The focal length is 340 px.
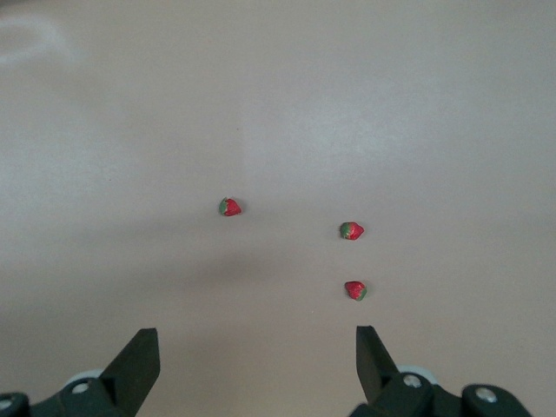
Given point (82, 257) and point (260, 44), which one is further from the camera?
point (82, 257)

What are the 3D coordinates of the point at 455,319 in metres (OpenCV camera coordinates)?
(0.327, 0.204, 0.622)

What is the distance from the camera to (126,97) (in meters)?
0.586

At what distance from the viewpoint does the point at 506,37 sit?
0.552 meters

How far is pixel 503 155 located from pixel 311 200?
1.118 ft

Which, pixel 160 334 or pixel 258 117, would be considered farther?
pixel 160 334

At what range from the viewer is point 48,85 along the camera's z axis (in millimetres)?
587

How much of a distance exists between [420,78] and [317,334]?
49.3cm

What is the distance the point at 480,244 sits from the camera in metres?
0.600

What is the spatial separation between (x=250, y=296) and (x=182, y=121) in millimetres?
340

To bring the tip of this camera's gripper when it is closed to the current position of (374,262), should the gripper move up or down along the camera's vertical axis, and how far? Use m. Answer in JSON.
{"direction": "down", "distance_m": 0.037}

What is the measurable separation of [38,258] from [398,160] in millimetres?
690

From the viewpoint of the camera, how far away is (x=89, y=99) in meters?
0.588

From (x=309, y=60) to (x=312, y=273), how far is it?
0.373 meters

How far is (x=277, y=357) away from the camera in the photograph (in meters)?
0.644

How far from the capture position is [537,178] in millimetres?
580

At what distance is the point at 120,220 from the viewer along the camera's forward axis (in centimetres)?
61.7

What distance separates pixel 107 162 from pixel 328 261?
440 millimetres

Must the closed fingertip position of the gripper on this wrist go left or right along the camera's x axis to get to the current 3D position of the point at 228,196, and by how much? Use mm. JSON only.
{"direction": "left", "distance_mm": 81}

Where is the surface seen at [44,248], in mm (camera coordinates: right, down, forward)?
(-445, 74, 629)

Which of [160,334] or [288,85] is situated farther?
[160,334]

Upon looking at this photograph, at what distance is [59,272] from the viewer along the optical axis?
2.082 feet

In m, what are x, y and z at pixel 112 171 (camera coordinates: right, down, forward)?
(-0.303, -0.069, 0.604)

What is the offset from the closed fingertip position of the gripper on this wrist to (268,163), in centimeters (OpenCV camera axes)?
(-0.9, -14.1, 42.9)

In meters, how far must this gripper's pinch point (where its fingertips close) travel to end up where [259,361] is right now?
0.537
